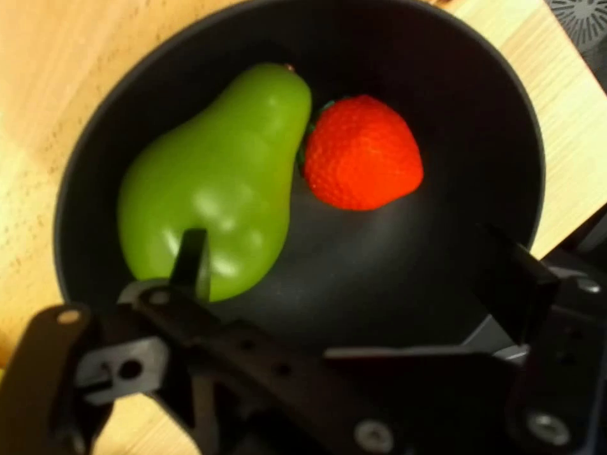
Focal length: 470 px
Which object lies further away from the lens, point (512, 152) or point (336, 340)? Answer: point (336, 340)
Tell me the distance between the camera and point (261, 99). I need it in cm. Answer: around 16.5 centimetres
Which of point (152, 153) and point (32, 215) is the camera farther from? Answer: point (32, 215)
